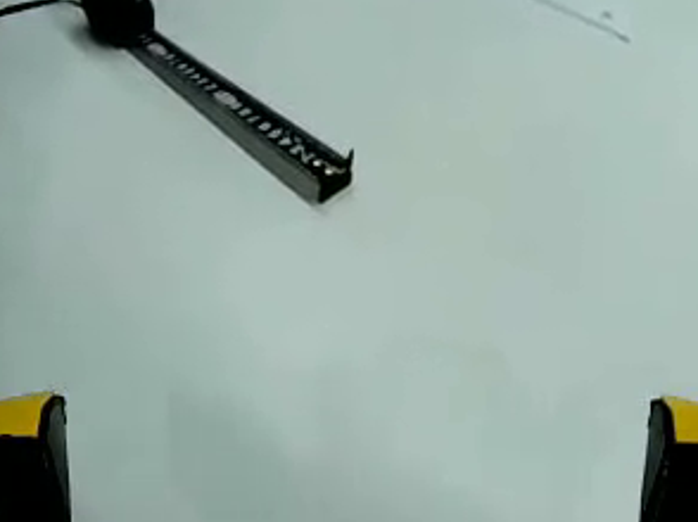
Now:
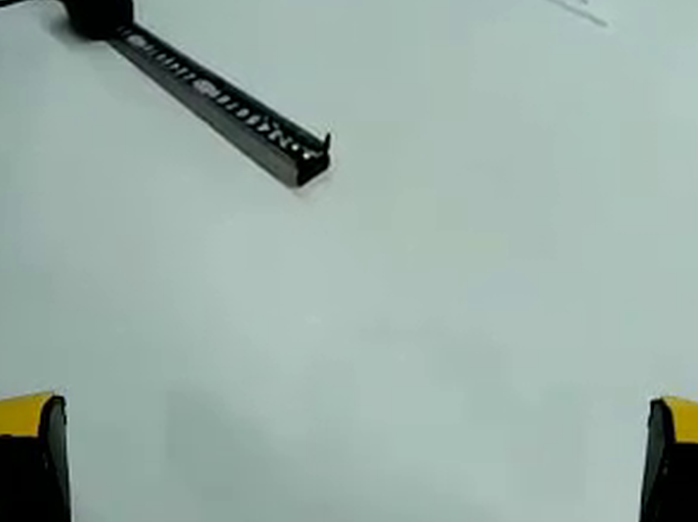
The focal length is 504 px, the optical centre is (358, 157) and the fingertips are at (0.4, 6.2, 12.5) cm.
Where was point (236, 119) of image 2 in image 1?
[257, 132]
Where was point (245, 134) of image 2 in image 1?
[266, 147]
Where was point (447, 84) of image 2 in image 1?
[469, 98]
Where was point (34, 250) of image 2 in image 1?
[49, 257]
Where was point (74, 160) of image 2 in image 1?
[92, 169]
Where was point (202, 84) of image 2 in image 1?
[223, 95]
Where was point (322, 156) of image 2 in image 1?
[344, 173]
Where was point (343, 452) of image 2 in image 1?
[353, 464]
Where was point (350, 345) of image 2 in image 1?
[365, 360]
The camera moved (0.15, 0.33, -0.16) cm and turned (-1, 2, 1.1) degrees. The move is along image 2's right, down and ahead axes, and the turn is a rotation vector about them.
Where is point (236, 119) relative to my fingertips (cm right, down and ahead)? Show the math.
Same point in image 1: (257, 132)
Lens distortion: small
Corrected for the turn = (257, 132) rotated by (1, -2, -1.1) degrees = (238, 125)
Shift in y = 125 - 119 = 6 px, too small to triangulate
Depth ≈ 29.0 cm
Right of the camera ≈ -7.2 cm
Down from the camera ≈ -2.2 cm
Offset = (right, down, depth) - fingertips = (-7.2, -2.2, 29.0) - (0.4, 6.2, 12.5) = (-7.6, -8.4, 16.5) cm
Between the fingers? no
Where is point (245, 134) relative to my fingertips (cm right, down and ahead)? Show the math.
Same point in image 1: (266, 147)
Lens distortion: small
Corrected for the turn = (266, 147) rotated by (1, -2, -1.1) degrees = (247, 140)
Shift in y = 140 - 134 = 6 px, too small to triangulate
Depth ≈ 28.5 cm
Right of the camera = (x - centre x) * depth / focal length = (245 - 358) * 28.5 / 504 = -6.4 cm
Down from the camera = (y - centre y) * depth / focal length = (134 - 157) * 28.5 / 504 = -1.3 cm
Offset = (right, down, depth) - fingertips = (-6.4, -1.3, 28.5) - (0.4, 6.2, 12.5) = (-6.8, -7.5, 16.0) cm
Between the fingers? no
